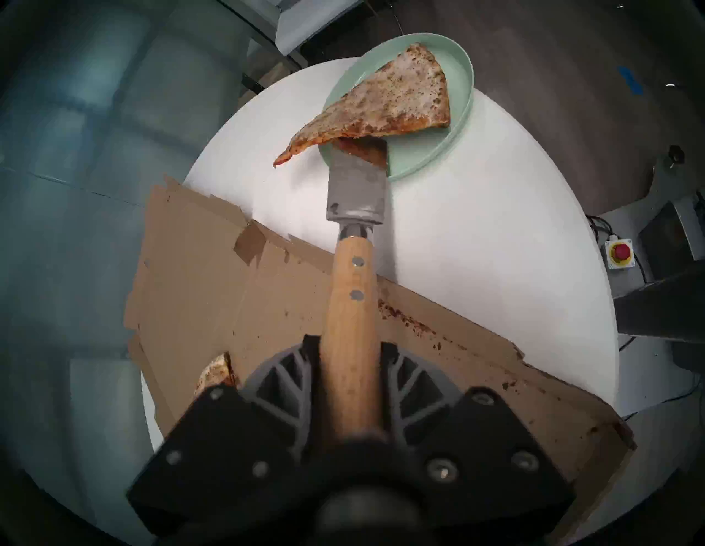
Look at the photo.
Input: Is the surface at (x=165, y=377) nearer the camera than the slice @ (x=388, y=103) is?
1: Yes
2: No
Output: 2
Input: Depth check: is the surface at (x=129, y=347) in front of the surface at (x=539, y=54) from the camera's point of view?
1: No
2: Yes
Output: 2
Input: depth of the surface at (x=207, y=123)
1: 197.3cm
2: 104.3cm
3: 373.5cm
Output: 2
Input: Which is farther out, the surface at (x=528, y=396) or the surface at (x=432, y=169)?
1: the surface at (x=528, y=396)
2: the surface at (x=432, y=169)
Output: 2
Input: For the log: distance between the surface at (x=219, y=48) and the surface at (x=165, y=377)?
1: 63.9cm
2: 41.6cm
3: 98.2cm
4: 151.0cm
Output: 4
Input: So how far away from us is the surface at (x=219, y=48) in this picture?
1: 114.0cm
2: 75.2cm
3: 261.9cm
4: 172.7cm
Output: 1
